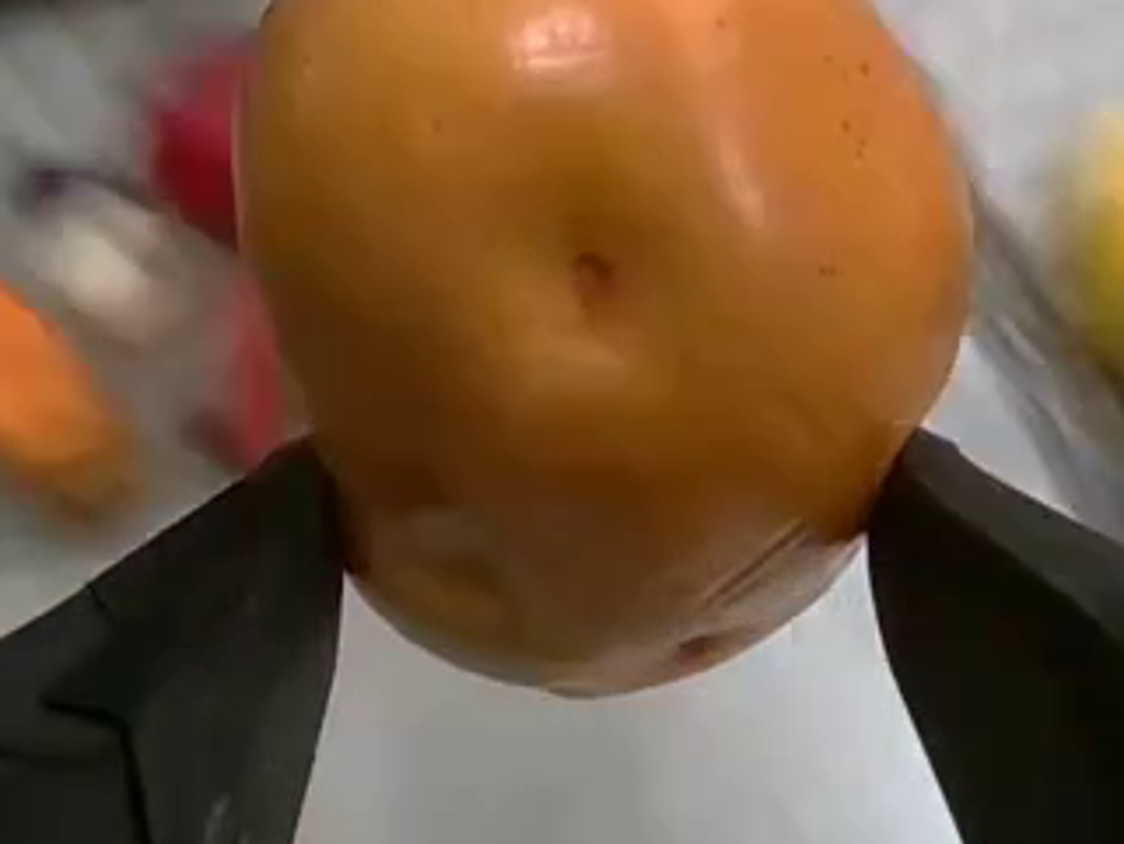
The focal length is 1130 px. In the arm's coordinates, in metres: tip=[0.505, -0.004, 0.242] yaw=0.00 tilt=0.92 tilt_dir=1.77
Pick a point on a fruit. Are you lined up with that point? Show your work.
Fruit: at (604, 264)
Spot straight below the gripper: (599, 491)
Gap right in the image: about 0.006 m
Gap up in the image: about 0.006 m
Image right, in the arm's axes = (cos(yaw), sin(yaw)) = (cos(0.00), sin(0.00)) = (1.000, 0.000)
Image up, in the arm's axes = (-sin(yaw), cos(yaw)) = (0.000, 1.000)
Move = gap right * image right + gap up * image up = 0.006 * (1.000, 0.000) + 0.006 * (0.000, 1.000) = (0.006, 0.006) m
New position = tip + move = (0.505, -0.004) + (0.006, 0.006) = (0.511, 0.002) m
Length of the move = sqrt(0.006^2 + 0.006^2) = 0.008 m
Lined up (within 0.02 m)? 0.008 < 0.02, so yes
